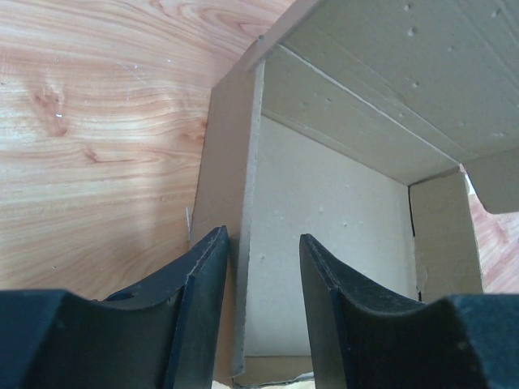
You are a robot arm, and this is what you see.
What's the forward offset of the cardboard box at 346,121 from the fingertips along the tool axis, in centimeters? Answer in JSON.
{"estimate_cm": 13.3}

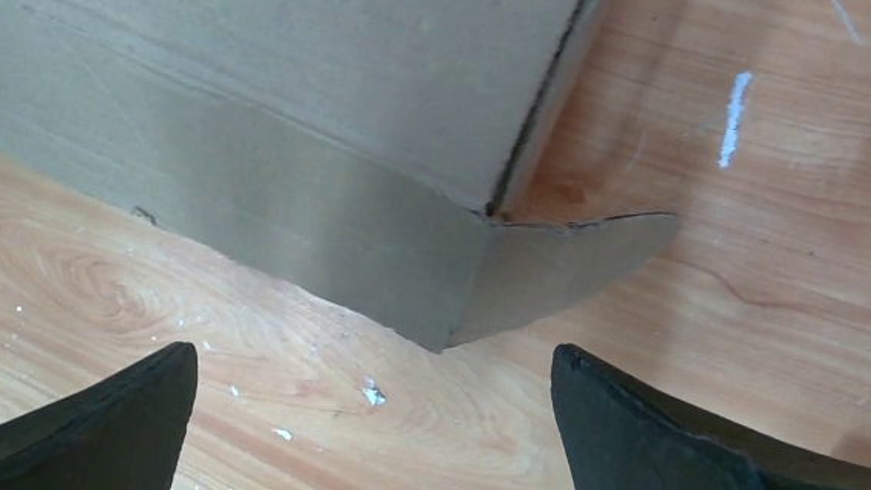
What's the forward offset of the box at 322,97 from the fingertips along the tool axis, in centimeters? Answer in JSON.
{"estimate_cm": 3.4}

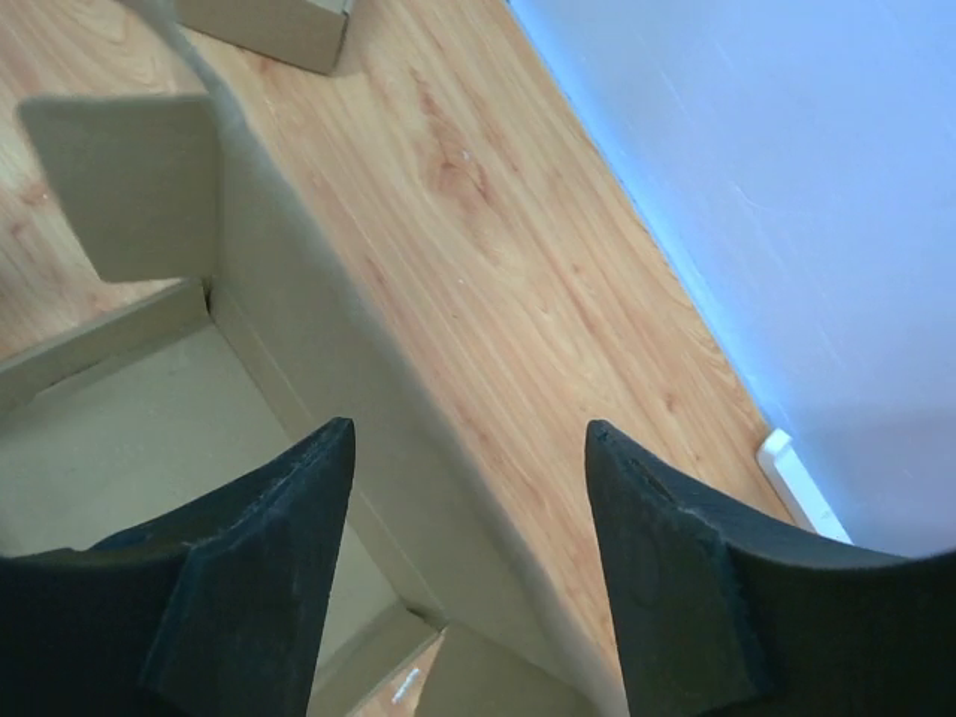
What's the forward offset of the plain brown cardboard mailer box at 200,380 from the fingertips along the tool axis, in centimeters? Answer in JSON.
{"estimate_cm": 15.3}

